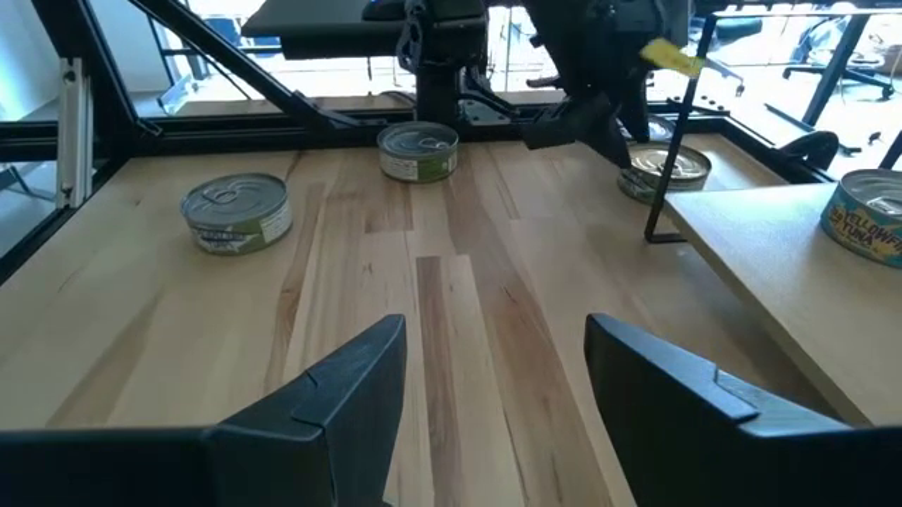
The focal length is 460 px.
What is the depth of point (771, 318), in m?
0.268
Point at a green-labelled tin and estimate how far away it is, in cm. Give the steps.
Position in the image: (417, 142)
Edges: (381, 152), (455, 152)
Span in pixels = 455 - 381 = 74 px
Physical span ~ 7.7 cm
Distance = focal length * physical span / span in pixels = 460 * 7.7 / 74 = 47.9 cm
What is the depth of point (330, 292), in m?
0.343
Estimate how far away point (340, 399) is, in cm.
6.5
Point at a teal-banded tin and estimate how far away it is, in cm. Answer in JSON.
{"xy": [236, 210], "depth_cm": 37.6}
